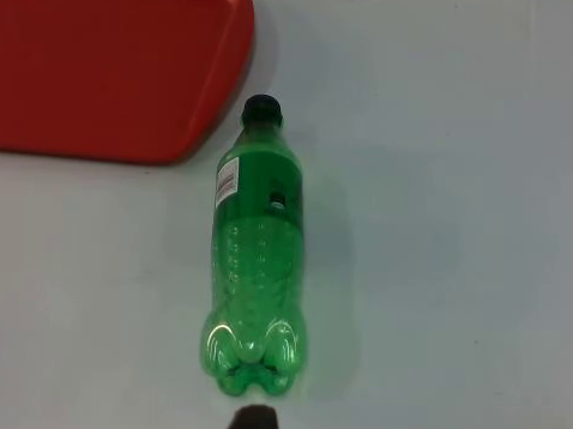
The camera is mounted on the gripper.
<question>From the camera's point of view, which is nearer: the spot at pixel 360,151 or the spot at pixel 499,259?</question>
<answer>the spot at pixel 499,259</answer>
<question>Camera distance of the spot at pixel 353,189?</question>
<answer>551 mm</answer>
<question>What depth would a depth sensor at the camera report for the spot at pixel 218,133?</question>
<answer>600 mm</answer>
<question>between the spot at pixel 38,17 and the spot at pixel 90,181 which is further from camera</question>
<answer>the spot at pixel 38,17</answer>
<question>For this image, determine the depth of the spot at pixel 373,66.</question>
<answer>654 mm</answer>
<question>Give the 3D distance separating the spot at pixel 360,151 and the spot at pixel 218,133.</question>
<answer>116 mm</answer>
